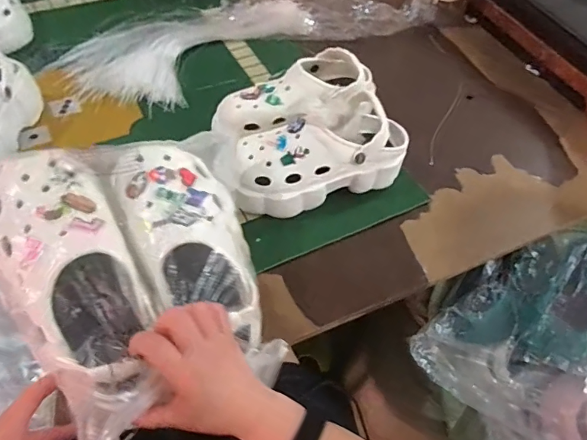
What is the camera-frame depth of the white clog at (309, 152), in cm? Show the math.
Edge pixels: (236, 191), (406, 132)
True size across the line of sight: about 26.1 cm
Size in pixels = sqrt((406 - 236)^2 + (191 - 132)^2) = 180 px
Focal length: about 430 px
Distance from the camera = focal length * true size / size in pixels = 430 * 26.1 / 180 = 62.4 cm
